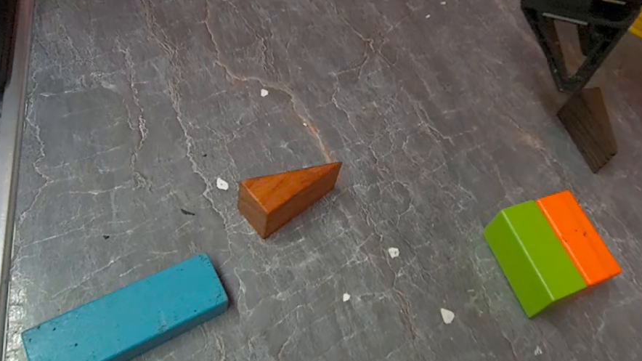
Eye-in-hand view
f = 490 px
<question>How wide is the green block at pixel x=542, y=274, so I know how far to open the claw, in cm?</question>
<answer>4</answer>
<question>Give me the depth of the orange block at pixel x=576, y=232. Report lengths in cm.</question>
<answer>32</answer>
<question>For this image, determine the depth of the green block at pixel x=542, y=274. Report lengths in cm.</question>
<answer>29</answer>
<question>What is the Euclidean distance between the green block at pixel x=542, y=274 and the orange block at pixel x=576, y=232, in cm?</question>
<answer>4</answer>
